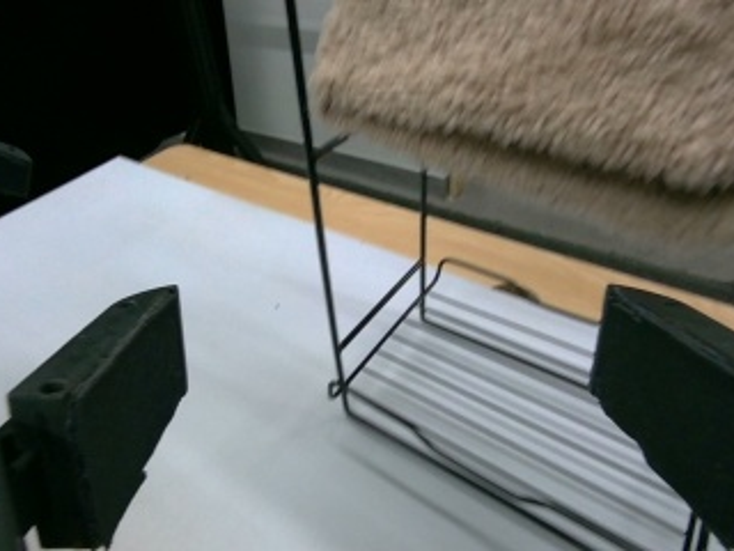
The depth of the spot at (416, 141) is 0.143 metres.
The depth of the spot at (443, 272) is 0.450 metres.
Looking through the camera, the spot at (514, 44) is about 0.122 metres away.
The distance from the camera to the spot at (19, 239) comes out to 0.533 metres.
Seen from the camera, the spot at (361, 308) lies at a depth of 0.421 metres.
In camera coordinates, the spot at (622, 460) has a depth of 0.310 metres.
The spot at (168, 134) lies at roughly 1.687 metres from the camera.
